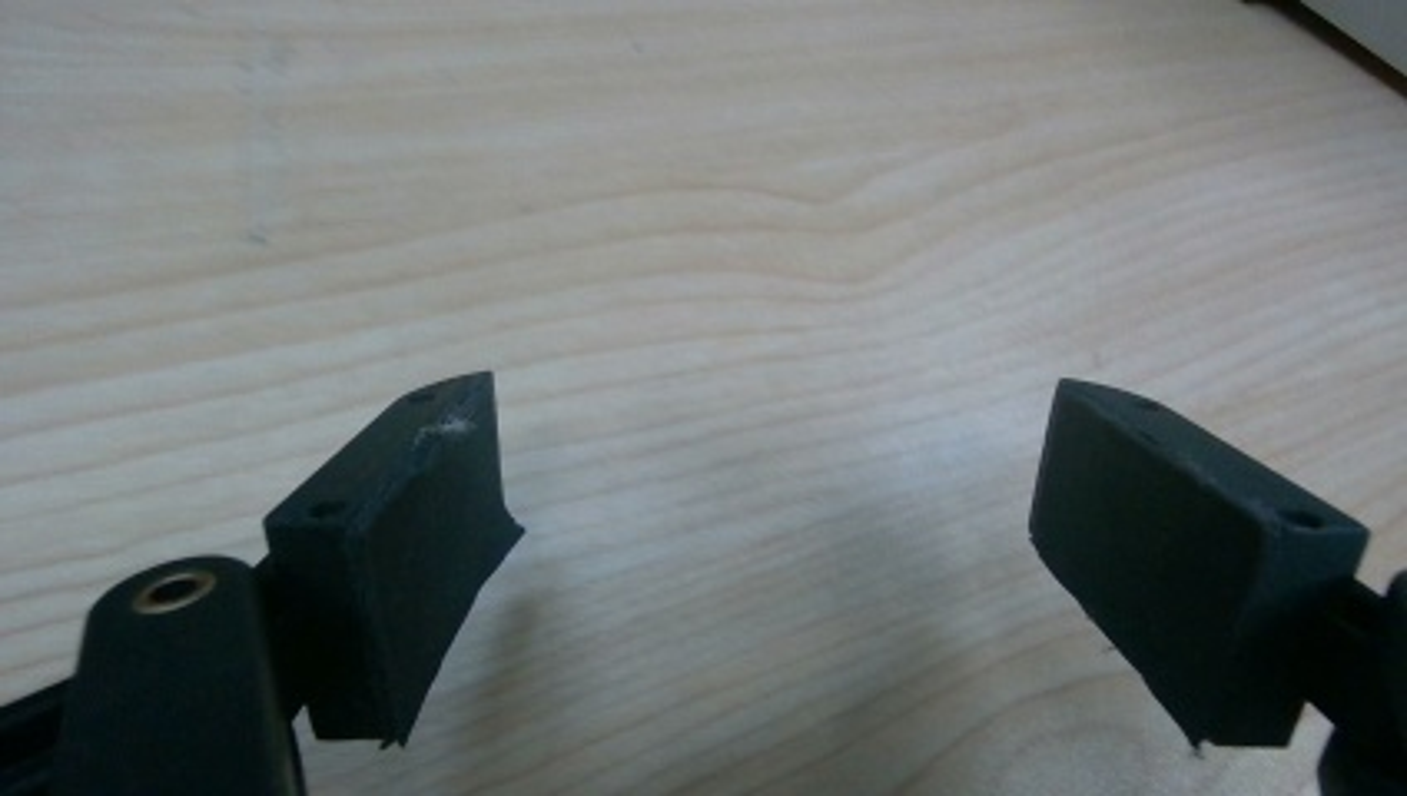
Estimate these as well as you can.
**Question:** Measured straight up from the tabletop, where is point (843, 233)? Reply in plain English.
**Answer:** Its height is 0 inches.

